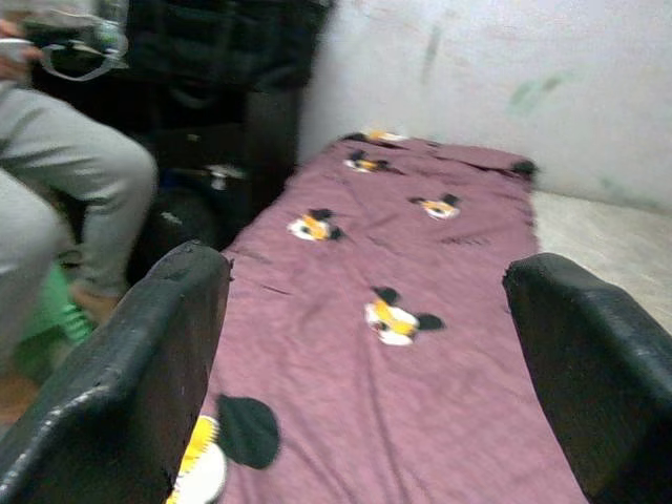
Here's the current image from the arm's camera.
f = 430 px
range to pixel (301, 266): 81 centimetres
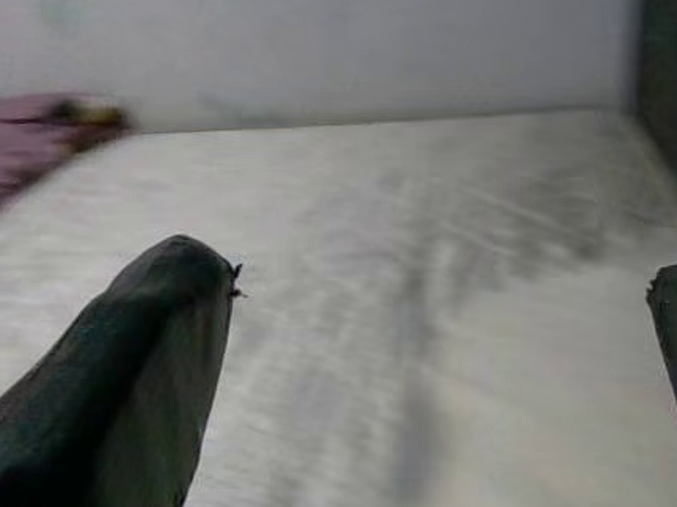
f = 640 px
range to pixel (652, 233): 75 centimetres
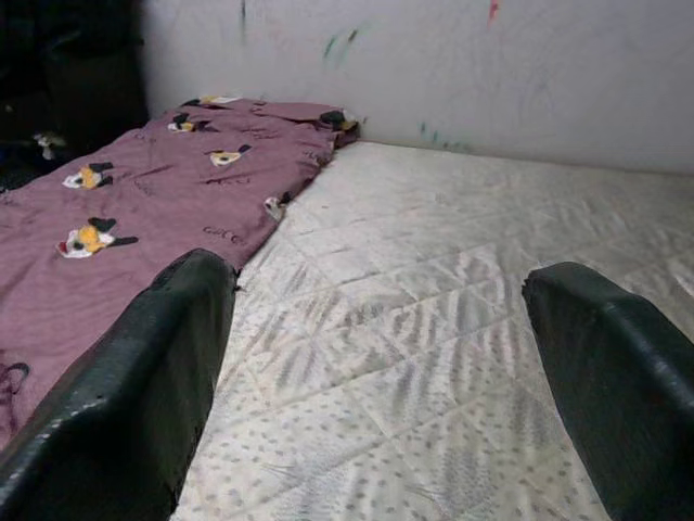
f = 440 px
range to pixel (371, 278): 75 centimetres
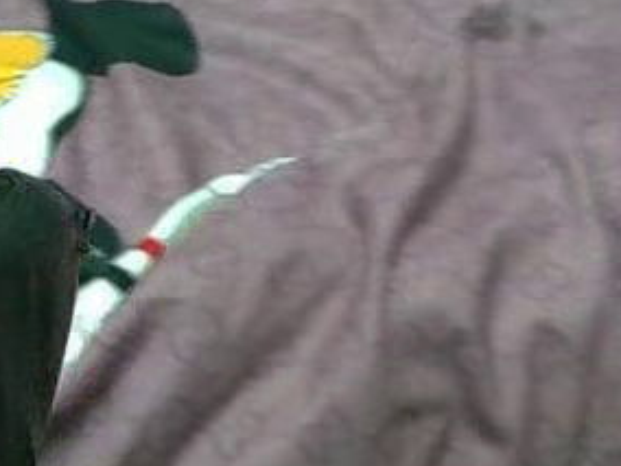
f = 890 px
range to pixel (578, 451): 27 centimetres
